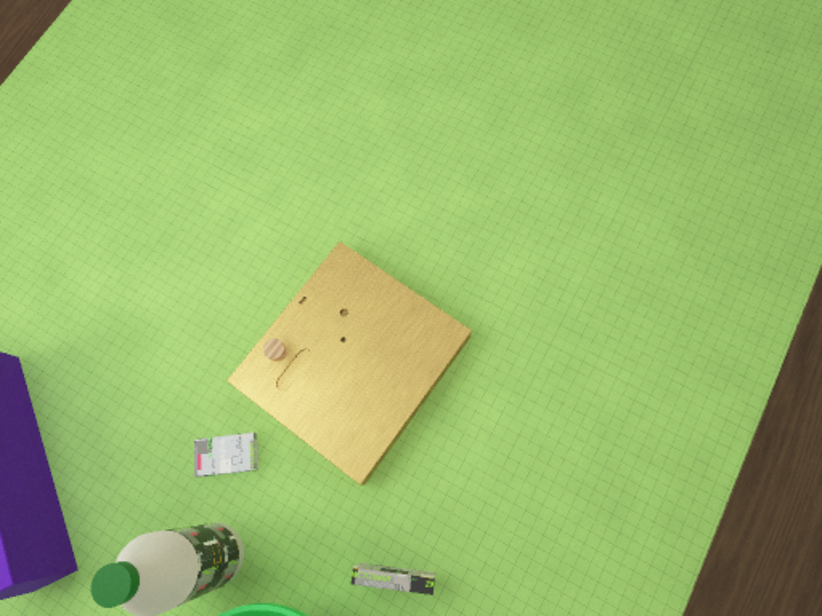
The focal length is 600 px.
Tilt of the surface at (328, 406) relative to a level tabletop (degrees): 0
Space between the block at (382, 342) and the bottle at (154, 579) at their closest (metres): 0.117
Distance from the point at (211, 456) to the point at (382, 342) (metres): 0.222
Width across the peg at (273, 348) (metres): 0.023
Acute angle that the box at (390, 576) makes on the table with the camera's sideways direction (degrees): 6
